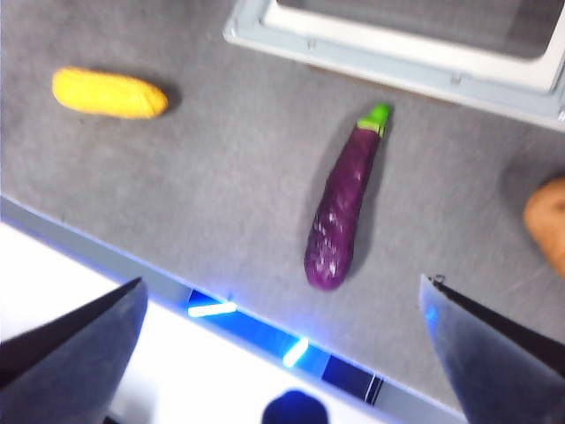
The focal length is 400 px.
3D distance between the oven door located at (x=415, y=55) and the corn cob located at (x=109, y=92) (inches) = 11
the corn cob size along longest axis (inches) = 5
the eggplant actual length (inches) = 6
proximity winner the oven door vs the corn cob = oven door
